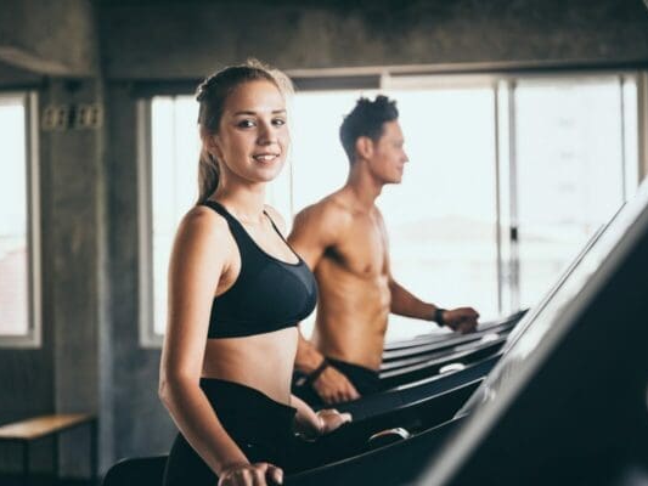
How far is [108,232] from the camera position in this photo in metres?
5.41

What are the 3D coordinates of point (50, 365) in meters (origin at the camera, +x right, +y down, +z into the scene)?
(-1.77, 0.79, 5.51)

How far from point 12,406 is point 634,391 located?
569 cm

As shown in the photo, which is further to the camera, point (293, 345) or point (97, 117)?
point (97, 117)

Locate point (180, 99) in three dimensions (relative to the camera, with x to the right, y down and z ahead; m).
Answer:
(-0.92, -0.93, 5.47)

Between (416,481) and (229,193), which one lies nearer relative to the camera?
(416,481)

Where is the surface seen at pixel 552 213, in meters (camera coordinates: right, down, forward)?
(1.41, -0.18, 5.20)

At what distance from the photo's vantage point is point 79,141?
530 cm

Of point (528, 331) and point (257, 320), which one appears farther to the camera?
point (257, 320)

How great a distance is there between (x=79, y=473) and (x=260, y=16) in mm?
3038

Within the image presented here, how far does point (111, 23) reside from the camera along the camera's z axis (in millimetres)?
5302

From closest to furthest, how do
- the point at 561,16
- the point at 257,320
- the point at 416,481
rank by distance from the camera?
the point at 416,481 < the point at 257,320 < the point at 561,16

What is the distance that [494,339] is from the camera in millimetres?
2264

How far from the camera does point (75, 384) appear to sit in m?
5.32

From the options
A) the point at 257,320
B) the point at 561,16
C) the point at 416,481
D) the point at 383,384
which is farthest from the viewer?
the point at 561,16

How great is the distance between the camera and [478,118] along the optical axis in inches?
205

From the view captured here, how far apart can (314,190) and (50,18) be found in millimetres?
1830

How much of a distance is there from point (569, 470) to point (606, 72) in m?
4.98

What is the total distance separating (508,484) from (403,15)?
487 centimetres

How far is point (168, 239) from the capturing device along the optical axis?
5543mm

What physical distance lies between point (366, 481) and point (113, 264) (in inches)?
193

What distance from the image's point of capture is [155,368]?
5.43m

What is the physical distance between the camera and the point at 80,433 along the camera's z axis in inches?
210
